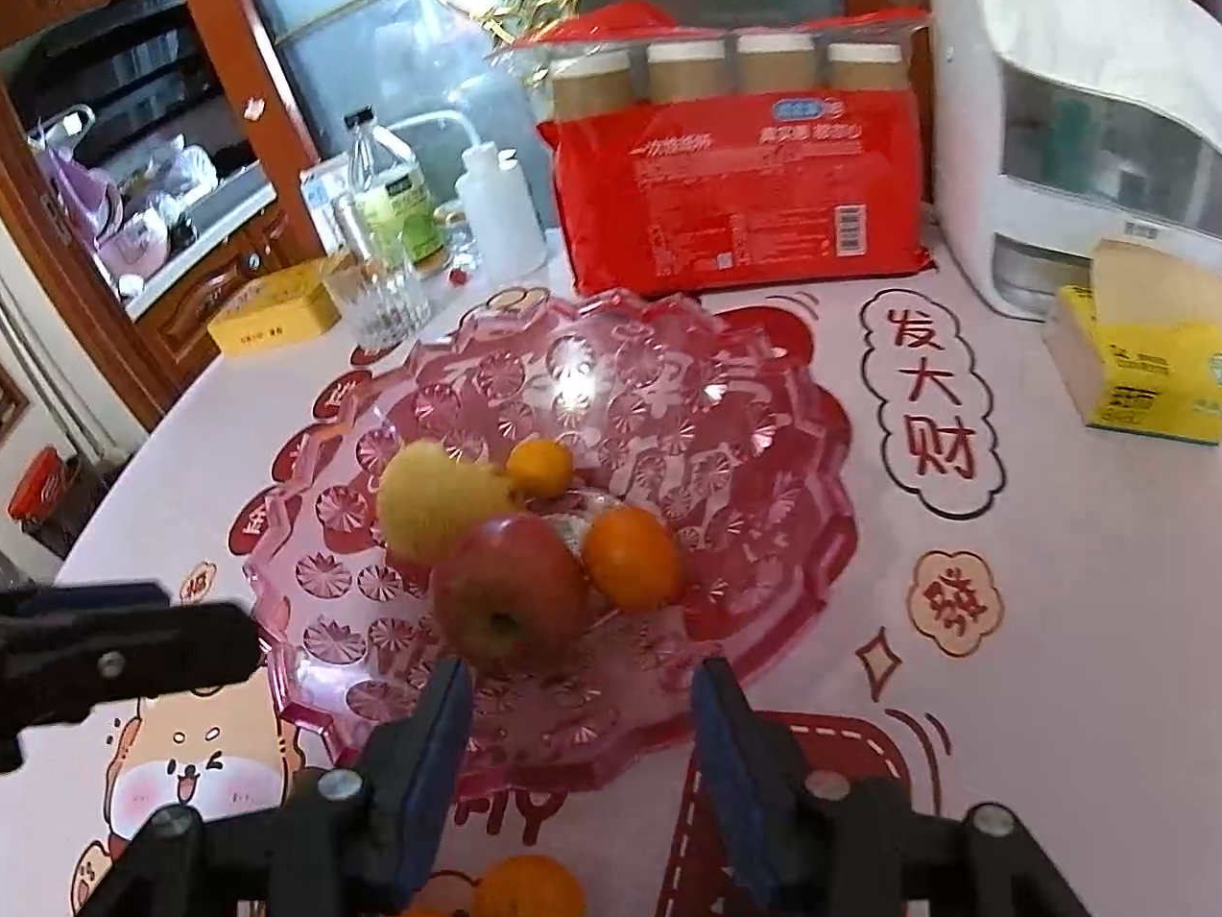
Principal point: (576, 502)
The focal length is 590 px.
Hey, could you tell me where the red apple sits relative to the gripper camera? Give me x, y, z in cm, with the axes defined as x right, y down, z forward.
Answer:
[-2.6, 2.8, 22.4]
